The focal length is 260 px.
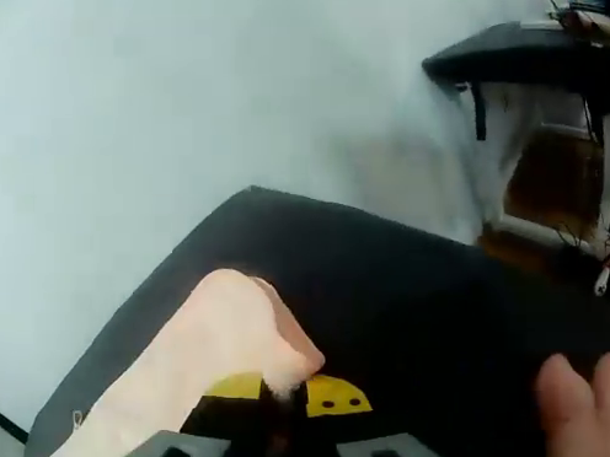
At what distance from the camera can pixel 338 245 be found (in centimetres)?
17.7

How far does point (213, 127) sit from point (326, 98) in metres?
0.252

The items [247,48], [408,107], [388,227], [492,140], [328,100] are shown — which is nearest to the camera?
[388,227]

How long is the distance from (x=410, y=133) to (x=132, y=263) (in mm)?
752

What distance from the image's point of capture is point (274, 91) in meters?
0.475

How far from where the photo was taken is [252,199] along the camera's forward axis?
0.376m

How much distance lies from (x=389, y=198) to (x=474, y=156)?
489mm

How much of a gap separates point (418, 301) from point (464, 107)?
37.20 inches

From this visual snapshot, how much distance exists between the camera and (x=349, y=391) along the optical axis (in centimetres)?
8.6

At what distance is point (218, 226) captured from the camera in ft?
1.231

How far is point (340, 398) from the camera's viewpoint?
0.081 meters

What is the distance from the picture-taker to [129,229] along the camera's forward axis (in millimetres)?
414

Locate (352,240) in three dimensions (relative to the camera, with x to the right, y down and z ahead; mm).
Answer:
(32, 8, 174)

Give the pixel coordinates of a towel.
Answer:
[210, 351]

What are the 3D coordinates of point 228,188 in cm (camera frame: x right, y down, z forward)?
(-14.8, -7.9, 48.5)

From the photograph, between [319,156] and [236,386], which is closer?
[236,386]

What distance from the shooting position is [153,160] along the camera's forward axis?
408mm

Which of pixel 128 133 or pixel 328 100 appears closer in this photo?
pixel 128 133
